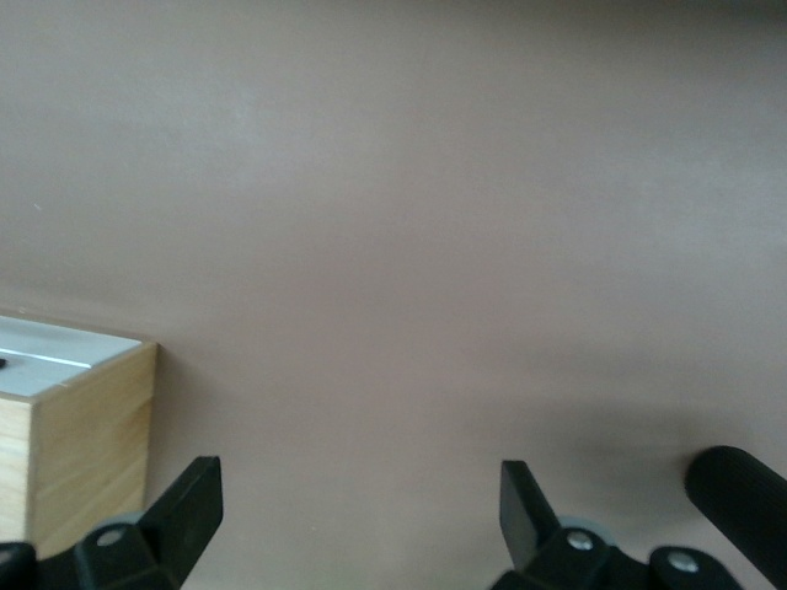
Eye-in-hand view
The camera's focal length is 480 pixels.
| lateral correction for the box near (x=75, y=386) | left |
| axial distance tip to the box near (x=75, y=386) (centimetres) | 30.2 |
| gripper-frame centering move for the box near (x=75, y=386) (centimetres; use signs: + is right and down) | -30.5, 6.4 |
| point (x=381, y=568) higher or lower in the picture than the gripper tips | lower |
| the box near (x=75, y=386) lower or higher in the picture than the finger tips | higher |
